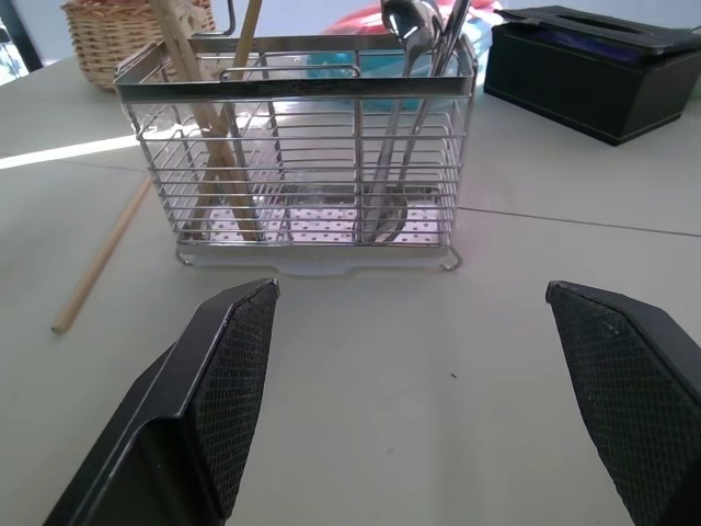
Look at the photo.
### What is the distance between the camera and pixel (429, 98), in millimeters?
259 millimeters

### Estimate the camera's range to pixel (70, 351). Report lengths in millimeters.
268 millimeters

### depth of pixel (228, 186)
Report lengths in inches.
11.9 inches

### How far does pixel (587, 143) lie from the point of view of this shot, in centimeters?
46.1 centimeters

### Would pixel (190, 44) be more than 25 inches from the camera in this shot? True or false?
false

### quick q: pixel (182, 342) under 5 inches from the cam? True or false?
true

